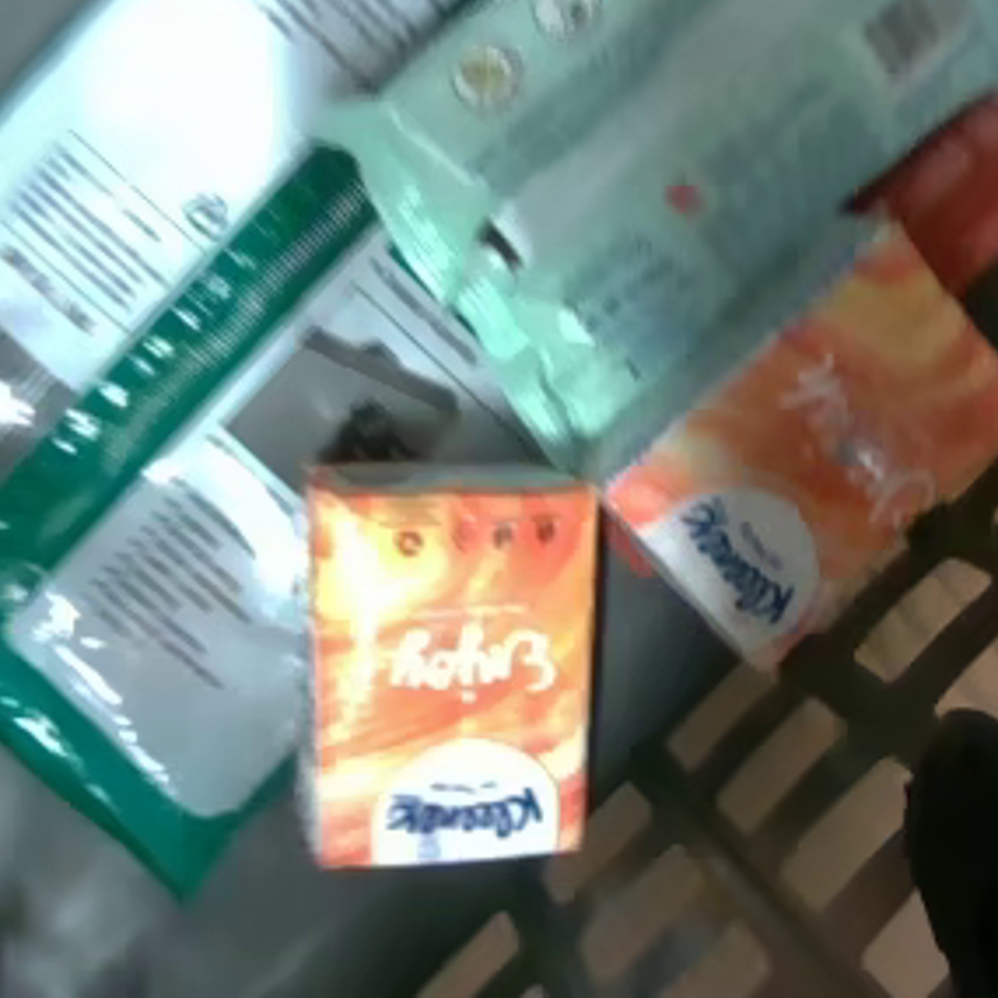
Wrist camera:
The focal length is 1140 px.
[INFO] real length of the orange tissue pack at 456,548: 7.5 centimeters
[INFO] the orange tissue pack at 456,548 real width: 5.2 centimeters
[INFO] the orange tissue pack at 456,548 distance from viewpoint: 20.5 centimeters
